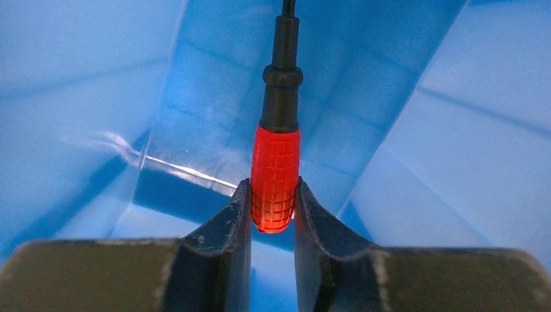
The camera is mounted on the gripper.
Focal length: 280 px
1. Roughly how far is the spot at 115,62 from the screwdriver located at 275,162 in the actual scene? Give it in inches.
about 2.7 inches
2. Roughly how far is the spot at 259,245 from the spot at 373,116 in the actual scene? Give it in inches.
about 4.4 inches
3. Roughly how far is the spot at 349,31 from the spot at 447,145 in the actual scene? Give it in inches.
about 2.9 inches
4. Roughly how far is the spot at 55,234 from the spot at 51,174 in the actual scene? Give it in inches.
about 1.1 inches
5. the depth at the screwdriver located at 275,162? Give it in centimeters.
about 12.1 centimeters
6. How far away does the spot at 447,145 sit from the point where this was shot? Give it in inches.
about 4.9 inches
